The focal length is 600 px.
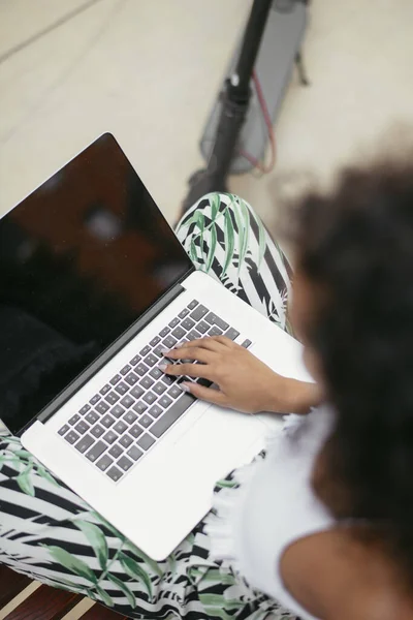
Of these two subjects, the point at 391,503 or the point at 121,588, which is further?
the point at 121,588

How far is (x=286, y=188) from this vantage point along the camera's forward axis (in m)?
0.67

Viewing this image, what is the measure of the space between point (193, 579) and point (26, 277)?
37cm

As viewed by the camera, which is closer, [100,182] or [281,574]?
[281,574]

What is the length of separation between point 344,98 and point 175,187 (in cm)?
52

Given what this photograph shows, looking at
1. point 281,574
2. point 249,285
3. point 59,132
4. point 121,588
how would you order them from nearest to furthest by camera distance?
point 281,574
point 121,588
point 249,285
point 59,132

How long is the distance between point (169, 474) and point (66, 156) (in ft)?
3.07

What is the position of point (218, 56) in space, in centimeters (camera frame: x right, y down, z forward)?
(3, -65, 155)

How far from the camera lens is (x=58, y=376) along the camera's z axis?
2.31 feet

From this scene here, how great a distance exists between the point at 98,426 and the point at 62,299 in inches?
6.1

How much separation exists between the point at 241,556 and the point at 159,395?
226mm

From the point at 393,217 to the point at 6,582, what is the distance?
580mm

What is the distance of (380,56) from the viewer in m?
1.59

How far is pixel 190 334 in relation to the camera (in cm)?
76

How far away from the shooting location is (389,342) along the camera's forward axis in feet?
1.13

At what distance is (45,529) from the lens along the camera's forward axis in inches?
25.1

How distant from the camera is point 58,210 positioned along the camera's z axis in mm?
643

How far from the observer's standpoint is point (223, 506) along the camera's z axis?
2.03ft

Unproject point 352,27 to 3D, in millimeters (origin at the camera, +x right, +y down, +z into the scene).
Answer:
(397, -767, 1626)

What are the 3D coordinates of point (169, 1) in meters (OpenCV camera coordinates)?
(-0.10, -0.83, 1.61)

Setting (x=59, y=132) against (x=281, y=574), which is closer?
(x=281, y=574)

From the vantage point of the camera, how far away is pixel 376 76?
1562 millimetres

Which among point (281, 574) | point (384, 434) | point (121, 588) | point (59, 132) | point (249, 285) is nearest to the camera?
point (384, 434)
